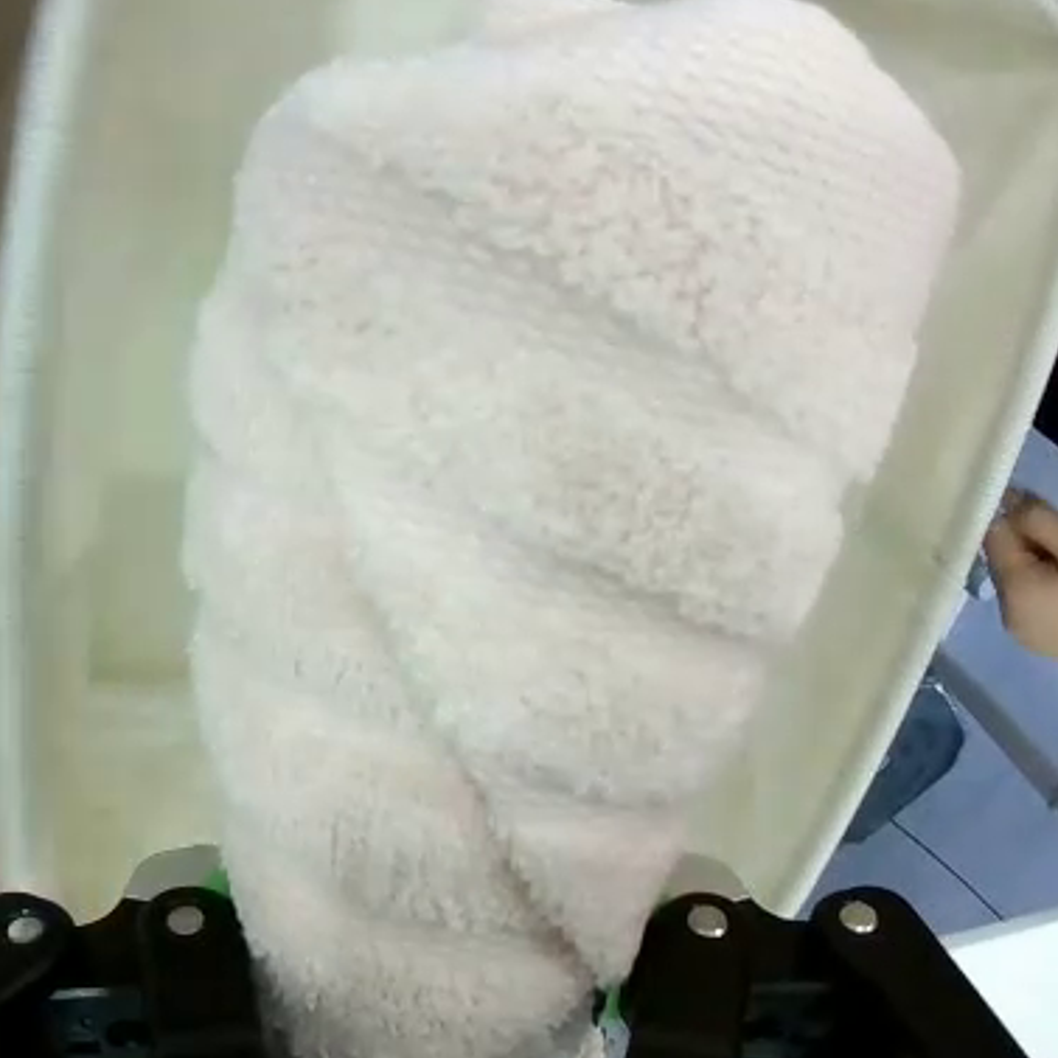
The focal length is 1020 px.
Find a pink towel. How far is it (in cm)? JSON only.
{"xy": [554, 551], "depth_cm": 8.5}
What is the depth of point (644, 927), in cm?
10.4
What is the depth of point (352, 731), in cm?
9.2
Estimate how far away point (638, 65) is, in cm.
7.4
